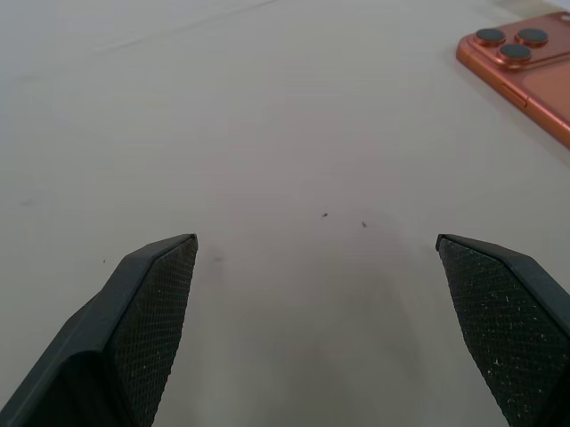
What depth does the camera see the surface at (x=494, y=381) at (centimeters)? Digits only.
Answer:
7.3
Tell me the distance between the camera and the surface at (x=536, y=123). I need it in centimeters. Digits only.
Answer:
15.6
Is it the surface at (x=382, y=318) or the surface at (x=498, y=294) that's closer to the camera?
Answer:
surface at (x=498, y=294)
